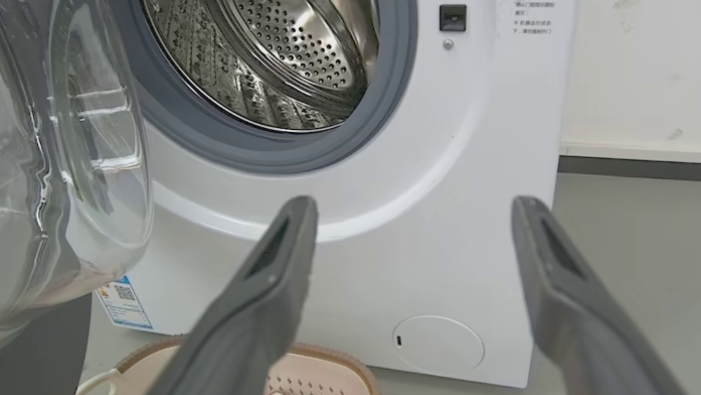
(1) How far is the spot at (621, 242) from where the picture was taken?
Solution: around 855 mm
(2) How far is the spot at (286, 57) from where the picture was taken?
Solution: around 890 mm
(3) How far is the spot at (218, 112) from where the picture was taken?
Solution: around 615 mm
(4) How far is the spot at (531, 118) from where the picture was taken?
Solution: around 410 mm
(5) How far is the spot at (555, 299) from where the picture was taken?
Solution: around 80 mm
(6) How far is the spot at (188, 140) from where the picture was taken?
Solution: around 569 mm
